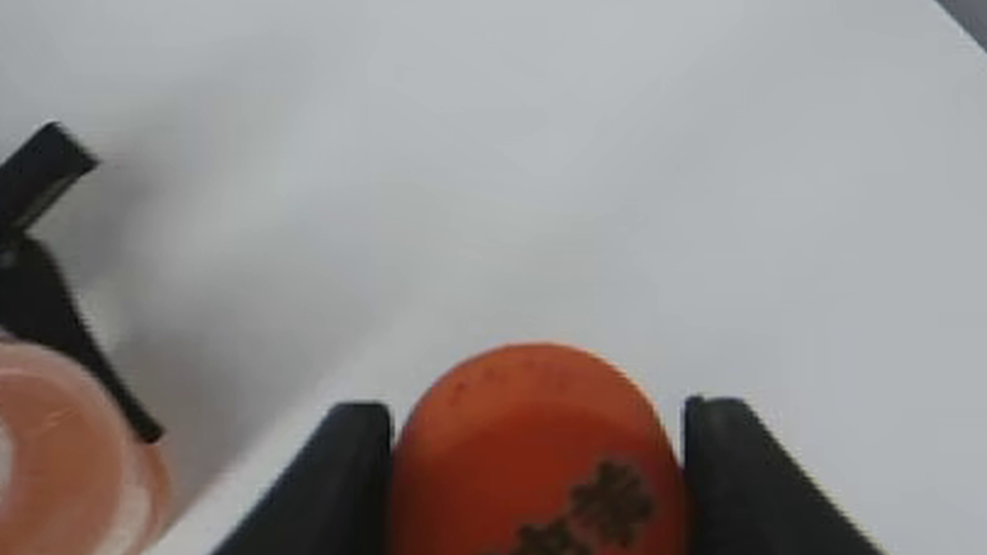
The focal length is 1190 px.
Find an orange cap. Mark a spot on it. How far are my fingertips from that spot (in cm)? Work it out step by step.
Where the fingertips would meet: pixel (542, 495), depth ≈ 12.1 cm
Orange cap: pixel (539, 514), depth ≈ 10.5 cm
Ahead = object depth - fingertip depth = 10.5 - 12.1 = -1.6 cm
Right of the fingertips ≈ 0.0 cm
Down from the fingertips ≈ -0.2 cm
Total distance = √(ahead² + right² + down²) = √((-1.6)² + 0.0² + (-0.2)²) = 1.6 cm
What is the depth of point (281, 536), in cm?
9.0
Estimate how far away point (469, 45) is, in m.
0.50
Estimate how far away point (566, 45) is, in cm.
51.3
